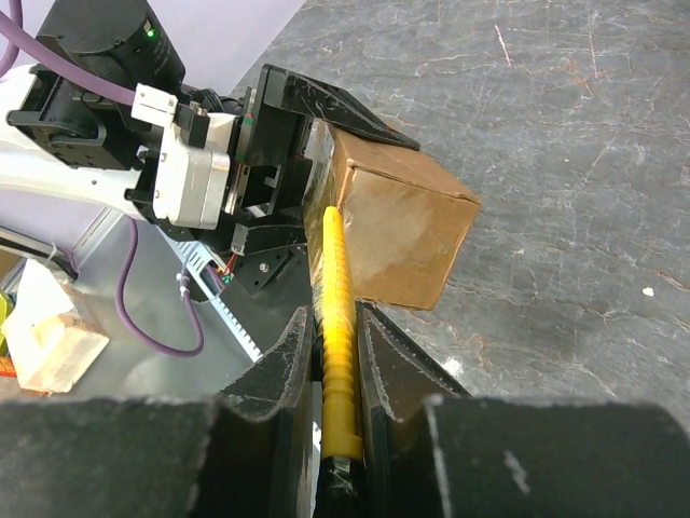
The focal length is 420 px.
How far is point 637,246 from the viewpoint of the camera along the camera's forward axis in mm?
332

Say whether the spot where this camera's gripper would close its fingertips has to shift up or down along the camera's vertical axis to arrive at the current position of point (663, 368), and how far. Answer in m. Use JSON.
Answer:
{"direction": "down", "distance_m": 0.056}

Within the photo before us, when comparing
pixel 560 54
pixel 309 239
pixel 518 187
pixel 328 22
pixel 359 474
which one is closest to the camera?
pixel 359 474

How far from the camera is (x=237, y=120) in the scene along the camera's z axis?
249mm

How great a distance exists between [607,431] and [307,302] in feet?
1.420

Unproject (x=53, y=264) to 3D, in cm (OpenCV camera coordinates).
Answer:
(-48.0, 0.8, 69.1)

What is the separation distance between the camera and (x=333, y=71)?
1.931ft

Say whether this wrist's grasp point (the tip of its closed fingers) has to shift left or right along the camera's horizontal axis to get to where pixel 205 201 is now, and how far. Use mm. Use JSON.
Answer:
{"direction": "left", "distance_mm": 70}

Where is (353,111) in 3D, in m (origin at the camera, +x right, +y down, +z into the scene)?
(0.006, -0.096, 0.272)

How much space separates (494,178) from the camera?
1.353 ft

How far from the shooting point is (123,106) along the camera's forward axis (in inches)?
10.16

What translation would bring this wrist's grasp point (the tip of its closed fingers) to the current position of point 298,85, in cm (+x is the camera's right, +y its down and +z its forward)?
(-2.4, -12.3, 9.7)

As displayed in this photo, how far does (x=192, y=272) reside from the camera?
1.882 feet

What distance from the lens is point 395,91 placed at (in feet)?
1.702

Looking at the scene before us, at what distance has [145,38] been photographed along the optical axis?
0.242 metres

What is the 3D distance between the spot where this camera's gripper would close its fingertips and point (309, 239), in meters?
0.121

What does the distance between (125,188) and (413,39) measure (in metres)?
0.392

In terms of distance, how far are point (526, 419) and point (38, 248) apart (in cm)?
83.7

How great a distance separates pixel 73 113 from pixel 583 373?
0.431m

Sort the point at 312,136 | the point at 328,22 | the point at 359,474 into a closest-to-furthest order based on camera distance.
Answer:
the point at 359,474, the point at 312,136, the point at 328,22

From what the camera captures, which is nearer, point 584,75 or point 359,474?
point 359,474

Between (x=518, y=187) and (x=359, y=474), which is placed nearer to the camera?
(x=359, y=474)

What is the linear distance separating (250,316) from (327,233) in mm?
357

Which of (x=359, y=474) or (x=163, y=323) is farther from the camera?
(x=163, y=323)

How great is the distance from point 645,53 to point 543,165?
0.453 feet

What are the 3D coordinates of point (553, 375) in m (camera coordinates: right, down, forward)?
(0.165, 0.090, 0.327)

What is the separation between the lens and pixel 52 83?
32.3cm
